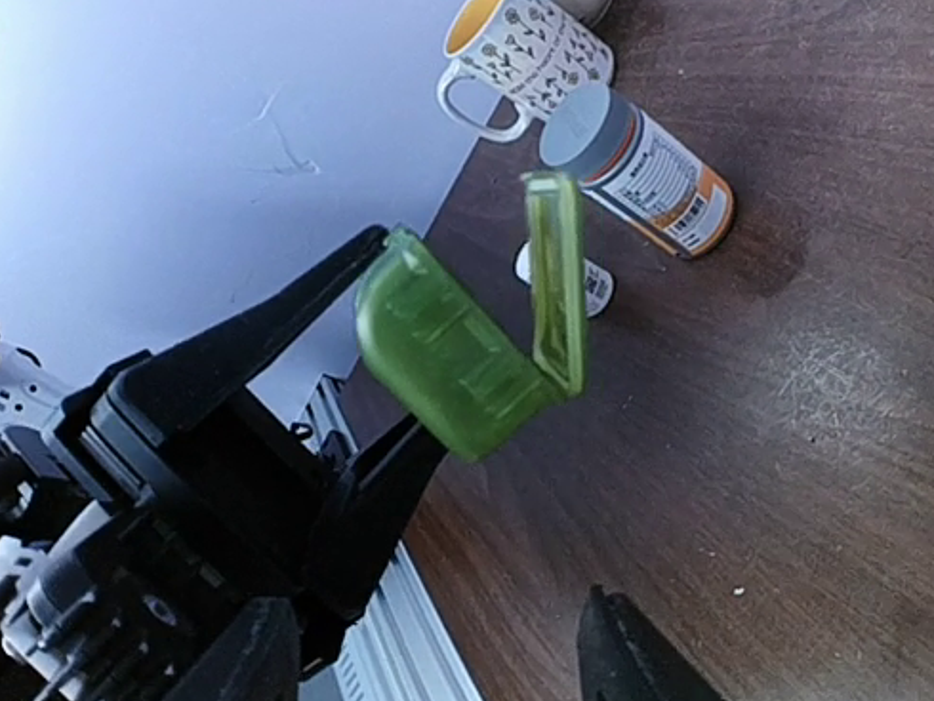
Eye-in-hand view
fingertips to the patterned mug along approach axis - 43.3 centimetres.
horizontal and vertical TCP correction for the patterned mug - 6.2 centimetres right, 6.9 centimetres up.
